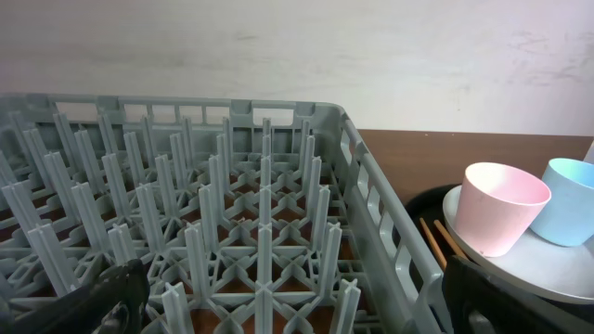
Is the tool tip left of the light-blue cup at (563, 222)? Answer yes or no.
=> Yes
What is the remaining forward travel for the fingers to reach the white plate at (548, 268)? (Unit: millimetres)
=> 172
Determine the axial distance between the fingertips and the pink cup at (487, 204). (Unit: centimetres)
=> 17.7
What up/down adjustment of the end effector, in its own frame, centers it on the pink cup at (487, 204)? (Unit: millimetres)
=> down: 89
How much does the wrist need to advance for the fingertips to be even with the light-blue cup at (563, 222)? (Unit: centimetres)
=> 20.6
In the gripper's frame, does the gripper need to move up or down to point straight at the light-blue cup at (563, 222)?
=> down
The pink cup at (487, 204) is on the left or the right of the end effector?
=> right
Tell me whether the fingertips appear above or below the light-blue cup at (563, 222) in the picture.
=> Below
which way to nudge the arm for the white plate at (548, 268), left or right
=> right
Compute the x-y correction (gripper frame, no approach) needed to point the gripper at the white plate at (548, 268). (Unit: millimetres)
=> right: 272 and down: 169
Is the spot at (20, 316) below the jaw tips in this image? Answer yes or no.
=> Yes
